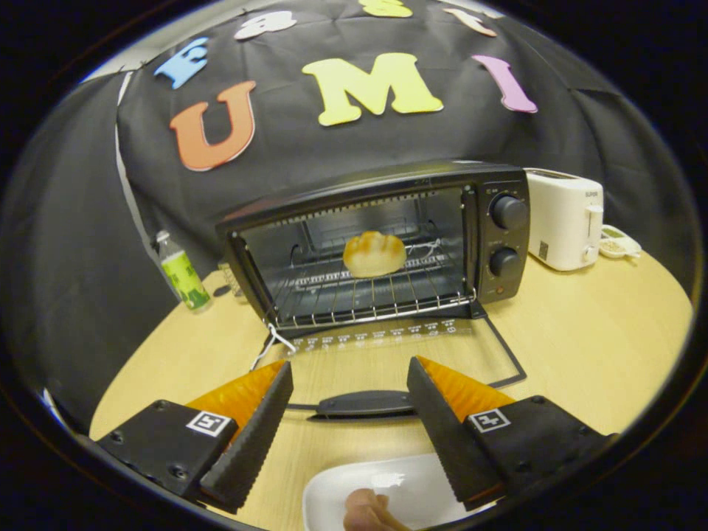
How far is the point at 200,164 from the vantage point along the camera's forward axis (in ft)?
1.77

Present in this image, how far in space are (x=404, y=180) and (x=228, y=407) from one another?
0.722 ft

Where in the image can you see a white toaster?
[563,218]

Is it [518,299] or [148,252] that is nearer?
[518,299]

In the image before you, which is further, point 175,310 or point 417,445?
point 175,310

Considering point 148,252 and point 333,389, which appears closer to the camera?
point 333,389

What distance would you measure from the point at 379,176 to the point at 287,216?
3.93 inches

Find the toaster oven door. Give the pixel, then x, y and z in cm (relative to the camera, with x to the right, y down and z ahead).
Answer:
[386, 346], at (3.8, 10.7, 26.1)

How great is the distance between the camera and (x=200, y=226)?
0.61 m

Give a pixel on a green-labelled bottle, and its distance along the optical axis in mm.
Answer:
(181, 271), 382 mm

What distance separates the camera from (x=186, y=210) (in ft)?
1.95

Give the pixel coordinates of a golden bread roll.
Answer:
(375,253)

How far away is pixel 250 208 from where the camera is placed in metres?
0.24

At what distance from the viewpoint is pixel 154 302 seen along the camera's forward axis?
0.61 m

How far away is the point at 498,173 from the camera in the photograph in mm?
182

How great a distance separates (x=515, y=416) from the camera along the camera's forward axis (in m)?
0.06

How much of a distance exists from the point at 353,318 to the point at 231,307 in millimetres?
279

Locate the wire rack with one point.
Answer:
[372,295]

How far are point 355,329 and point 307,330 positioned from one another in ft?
0.22

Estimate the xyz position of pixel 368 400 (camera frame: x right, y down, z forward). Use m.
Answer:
(0.012, 0.118, 0.157)

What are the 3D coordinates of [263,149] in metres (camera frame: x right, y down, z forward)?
(-0.237, -0.357, 0.540)

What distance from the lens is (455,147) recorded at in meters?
0.52

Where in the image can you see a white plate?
(409, 487)
